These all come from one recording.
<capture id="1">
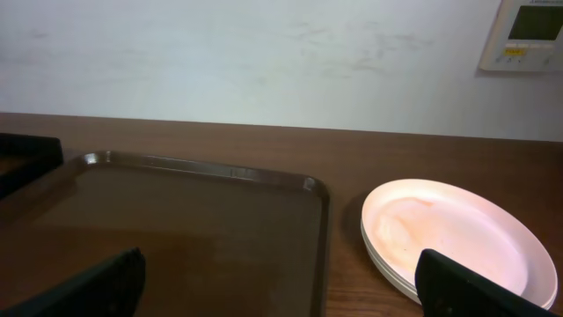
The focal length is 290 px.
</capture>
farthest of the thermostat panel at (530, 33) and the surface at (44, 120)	surface at (44, 120)
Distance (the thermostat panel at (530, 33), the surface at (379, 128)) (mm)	299
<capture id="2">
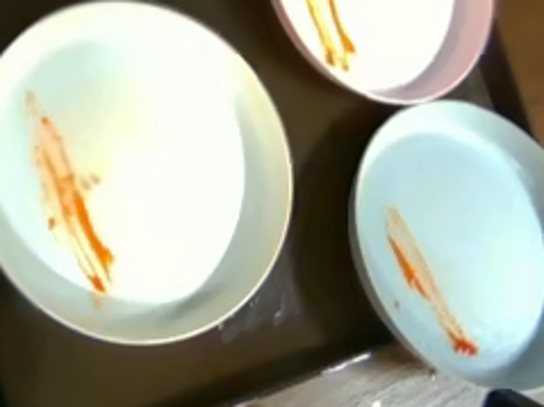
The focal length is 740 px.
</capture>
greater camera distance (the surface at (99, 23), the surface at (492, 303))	surface at (492, 303)
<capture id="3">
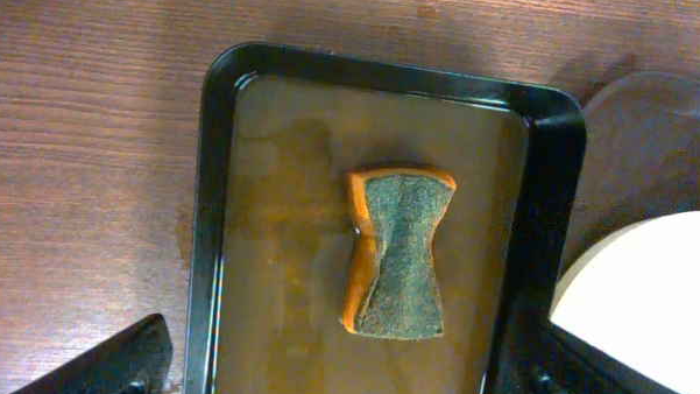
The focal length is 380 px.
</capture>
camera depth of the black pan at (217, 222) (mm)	210
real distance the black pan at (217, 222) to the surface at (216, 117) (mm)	59
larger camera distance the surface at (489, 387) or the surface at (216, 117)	surface at (489, 387)
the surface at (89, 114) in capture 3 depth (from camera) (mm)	203
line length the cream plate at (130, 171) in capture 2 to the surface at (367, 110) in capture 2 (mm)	175
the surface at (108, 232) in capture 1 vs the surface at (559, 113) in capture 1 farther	surface at (559, 113) in capture 1
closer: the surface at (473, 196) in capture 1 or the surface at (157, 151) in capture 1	surface at (473, 196) in capture 1
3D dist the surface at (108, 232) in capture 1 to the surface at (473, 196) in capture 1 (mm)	454
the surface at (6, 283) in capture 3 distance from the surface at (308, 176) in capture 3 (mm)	182
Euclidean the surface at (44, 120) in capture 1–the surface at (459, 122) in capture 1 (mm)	904
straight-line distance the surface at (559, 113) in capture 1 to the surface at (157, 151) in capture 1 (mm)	792
